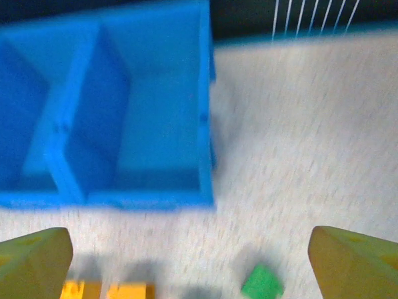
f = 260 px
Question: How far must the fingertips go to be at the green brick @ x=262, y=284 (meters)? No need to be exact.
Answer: The green brick @ x=262, y=284 is 0.19 metres away.

